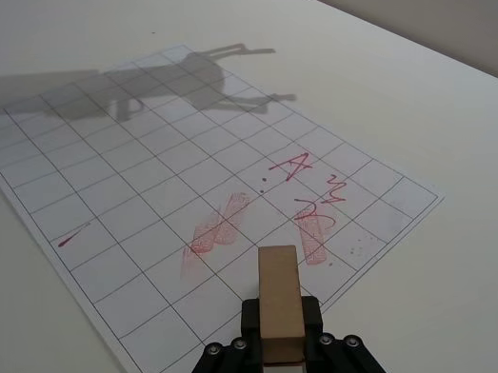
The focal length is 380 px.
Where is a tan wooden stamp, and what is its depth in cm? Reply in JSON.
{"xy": [280, 296], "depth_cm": 16.3}
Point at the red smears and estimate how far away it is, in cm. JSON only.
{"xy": [216, 226], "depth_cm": 23.6}
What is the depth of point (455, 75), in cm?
35.0
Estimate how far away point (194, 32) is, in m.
0.386
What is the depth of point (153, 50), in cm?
36.3
